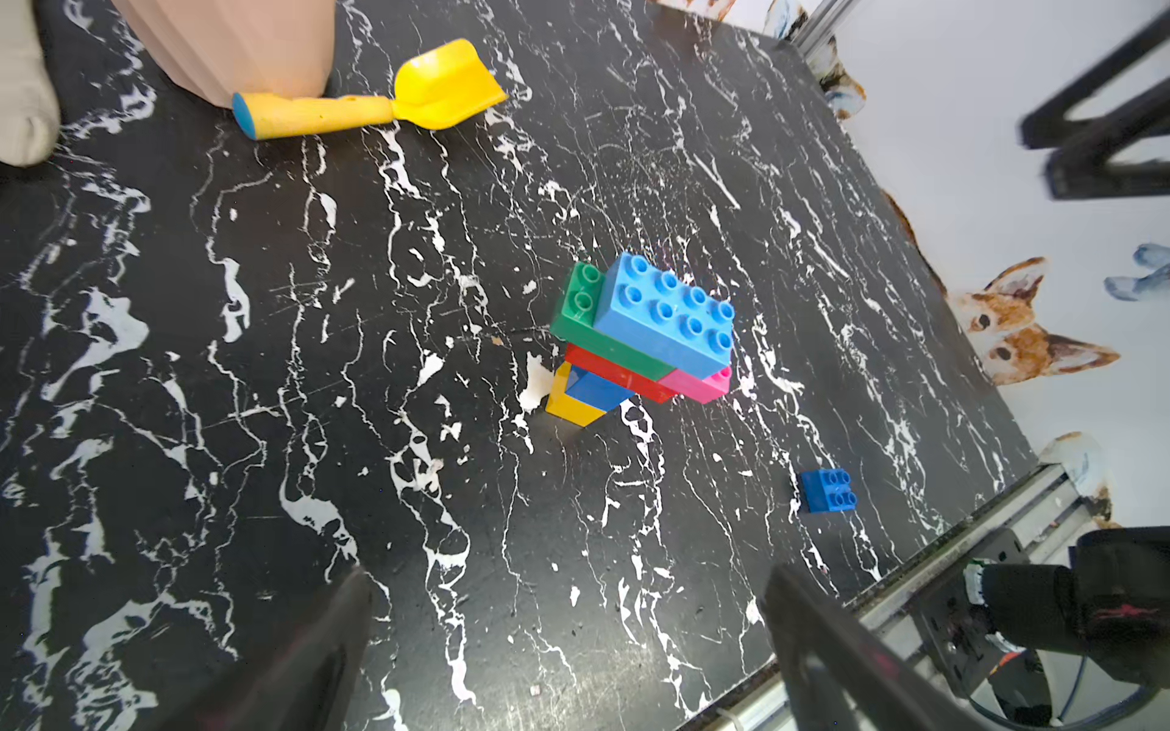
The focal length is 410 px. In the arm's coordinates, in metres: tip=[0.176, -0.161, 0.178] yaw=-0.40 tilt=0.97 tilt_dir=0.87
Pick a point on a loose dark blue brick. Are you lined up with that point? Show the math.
Loose dark blue brick: pixel (826, 490)
Where the gripper would land if lowered vertically: (456, 573)
Error right in the picture: about 0.291 m
Error up in the picture: about 0.057 m
Picture right, in the arm's axes = (cos(yaw), sin(yaw)) = (cos(-0.40), sin(-0.40)) = (0.921, -0.389)
Picture up, in the arm's axes = (-sin(yaw), cos(yaw)) = (0.389, 0.921)
Move = error right * picture right + error up * picture up = 0.291 * (0.921, -0.389) + 0.057 * (0.389, 0.921) = (0.290, -0.061) m
Goal = tip + move = (0.176, -0.161) + (0.290, -0.061) = (0.466, -0.222) m
Distance to move = sqrt(0.290^2 + (-0.061)^2) = 0.296 m
Lined up (within 0.02 m)? 0.296 >= 0.02, so no
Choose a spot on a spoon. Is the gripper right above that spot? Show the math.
Spoon: pixel (442, 88)
Where the gripper would land if lowered vertically: (456, 573)
Error right in the picture: about -0.056 m
Error up in the picture: about 0.349 m
Picture right, in the arm's axes = (cos(yaw), sin(yaw)) = (cos(-0.40), sin(-0.40)) = (0.921, -0.389)
Picture up, in the arm's axes = (-sin(yaw), cos(yaw)) = (0.389, 0.921)
Move = error right * picture right + error up * picture up = -0.056 * (0.921, -0.389) + 0.349 * (0.389, 0.921) = (0.084, 0.343) m
Goal = tip + move = (0.176, -0.161) + (0.084, 0.343) = (0.260, 0.182) m
Distance to move = sqrt(0.084^2 + 0.343^2) = 0.353 m
Lined up (within 0.02 m)? 0.353 >= 0.02, so no
